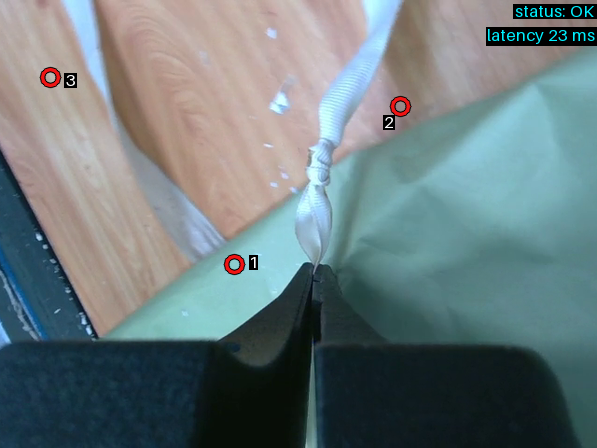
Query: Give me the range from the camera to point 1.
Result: 20.4 cm
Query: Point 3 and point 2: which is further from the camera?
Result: point 3
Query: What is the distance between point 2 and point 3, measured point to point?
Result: 22.2 cm
